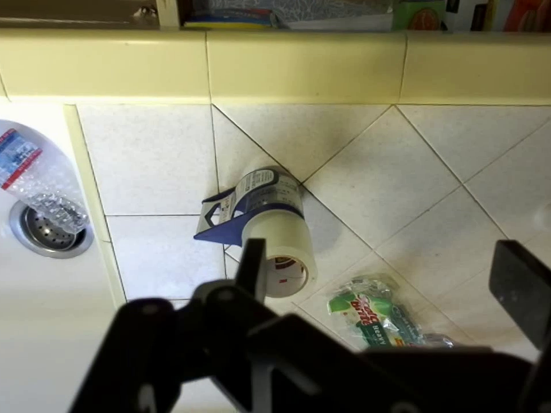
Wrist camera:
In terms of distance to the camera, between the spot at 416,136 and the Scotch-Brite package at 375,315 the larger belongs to the Scotch-Brite package at 375,315.
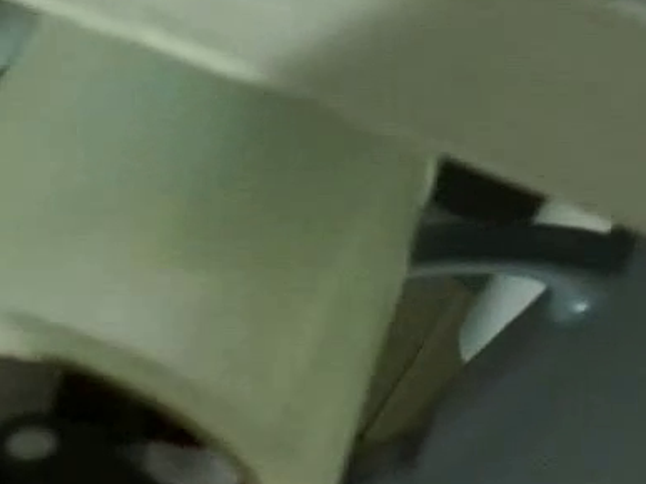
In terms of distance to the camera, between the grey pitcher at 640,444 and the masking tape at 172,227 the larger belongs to the grey pitcher.
